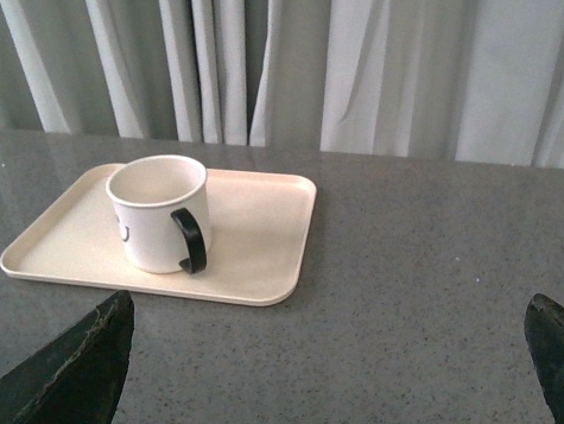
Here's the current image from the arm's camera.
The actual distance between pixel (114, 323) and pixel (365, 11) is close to fifty-three centimetres.
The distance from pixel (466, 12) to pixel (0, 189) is sixty-four centimetres.
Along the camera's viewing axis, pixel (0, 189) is sixty-three centimetres out.
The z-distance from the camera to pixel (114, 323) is nine centimetres.
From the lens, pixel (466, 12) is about fifty-six centimetres away.
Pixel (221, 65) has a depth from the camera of sixty-five centimetres.
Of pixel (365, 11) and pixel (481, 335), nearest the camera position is pixel (481, 335).
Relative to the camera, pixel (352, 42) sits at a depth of fifty-seven centimetres.
